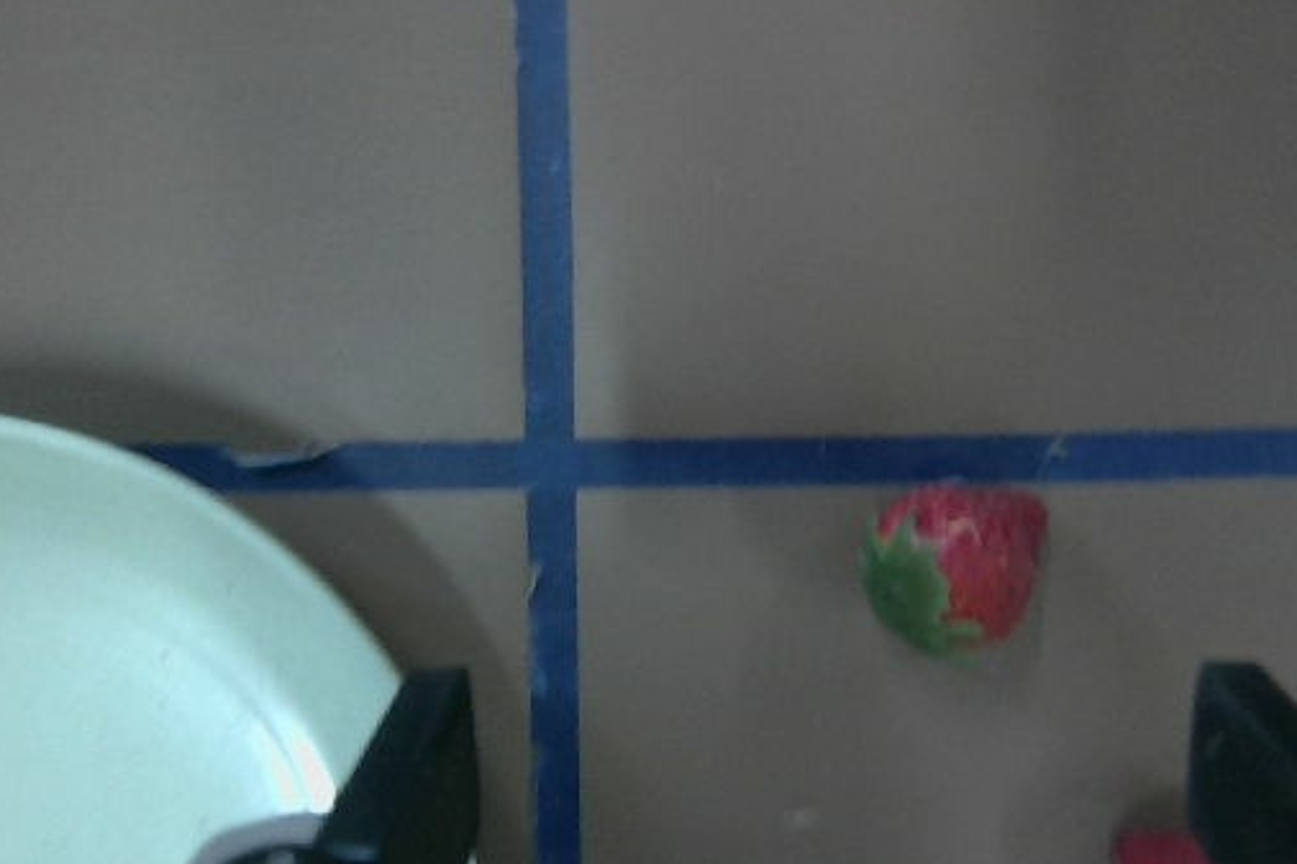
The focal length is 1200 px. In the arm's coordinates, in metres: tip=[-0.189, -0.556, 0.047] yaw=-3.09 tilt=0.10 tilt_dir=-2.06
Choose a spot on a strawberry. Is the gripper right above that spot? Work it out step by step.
Strawberry: pixel (954, 552)
Where the gripper would land: (791, 567)
Gap right in the image ≈ 0.027 m
Gap up in the image ≈ 0.010 m
Image right, in the arm's axes = (cos(yaw), sin(yaw)) = (cos(-3.09), sin(-3.09)) = (-0.999, -0.052)
Image up, in the arm's axes = (-sin(yaw), cos(yaw)) = (0.052, -0.999)
Move = gap right × image right + gap up × image up = 0.027 × (-0.999, -0.052) + 0.010 × (0.052, -0.999) = (-0.026, -0.011) m
Target = tip + move = (-0.189, -0.556) + (-0.026, -0.011) = (-0.215, -0.567) m
Distance to move = √((-0.026)² + (-0.011)²) = 0.028 m
Lined up (within 0.02 m)? 0.028 ≥ 0.02, so no
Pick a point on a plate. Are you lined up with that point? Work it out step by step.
Plate: pixel (139, 680)
Where the gripper would land: (791, 567)
Gap right in the image ≈ -0.128 m
Gap up in the image ≈ -0.018 m
Image right, in the arm's axes = (cos(yaw), sin(yaw)) = (cos(-3.09), sin(-3.09)) = (-0.999, -0.052)
Image up, in the arm's axes = (-sin(yaw), cos(yaw)) = (0.052, -0.999)
Move = gap right × image right + gap up × image up = -0.128 × (-0.999, -0.052) + (-0.018) × (0.052, -0.999) = (0.127, 0.025) m
Target = tip + move = (-0.189, -0.556) + (0.127, 0.025) = (-0.062, -0.531) m
Distance to move = √(0.127² + 0.025²) = 0.129 m
Lined up (within 0.02 m)? 0.129 ≥ 0.02, so no
